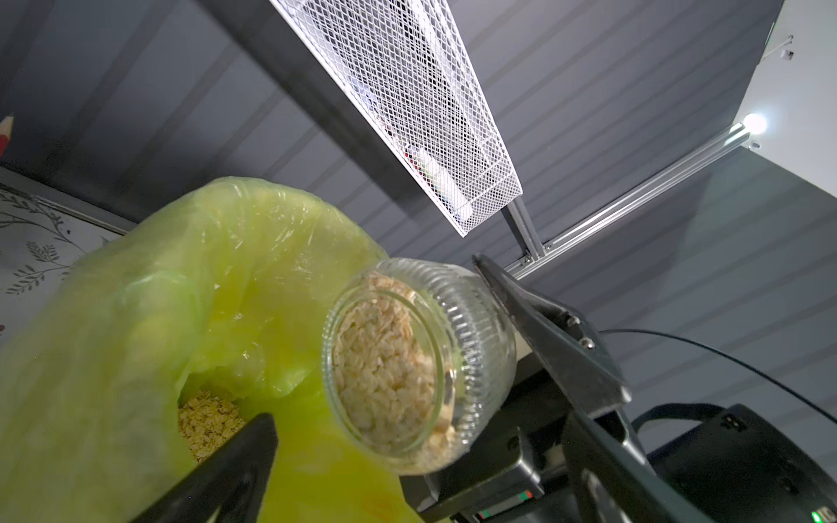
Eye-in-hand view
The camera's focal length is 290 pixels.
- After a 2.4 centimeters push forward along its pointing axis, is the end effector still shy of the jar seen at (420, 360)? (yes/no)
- no
